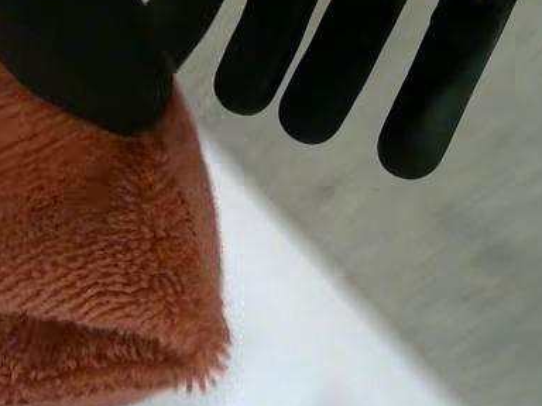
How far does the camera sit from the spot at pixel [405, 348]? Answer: 68.6cm
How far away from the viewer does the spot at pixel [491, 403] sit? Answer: 66.2cm
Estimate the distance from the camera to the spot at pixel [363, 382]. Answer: 58.2cm
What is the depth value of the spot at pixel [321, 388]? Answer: 52.5cm
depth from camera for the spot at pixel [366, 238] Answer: 68.4cm
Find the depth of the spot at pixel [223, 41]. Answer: 70.6cm
